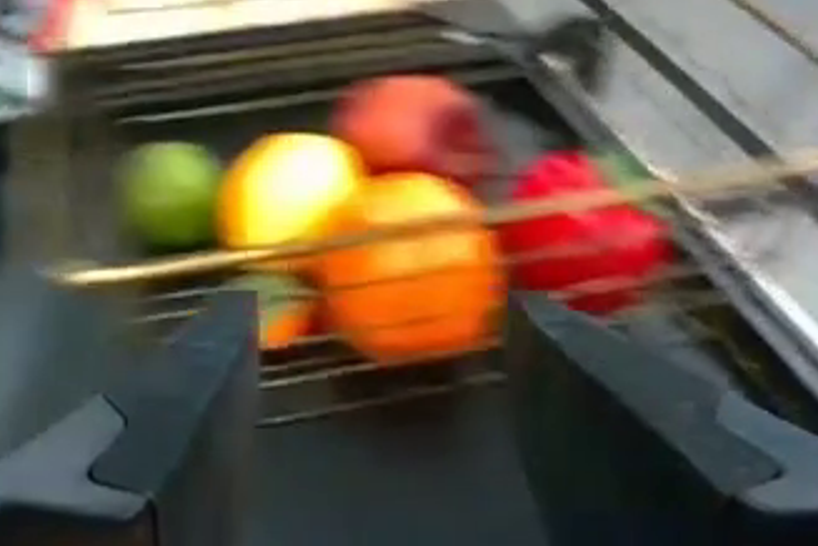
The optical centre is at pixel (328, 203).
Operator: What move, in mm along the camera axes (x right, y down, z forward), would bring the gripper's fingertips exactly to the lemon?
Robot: [-26, -21, 240]
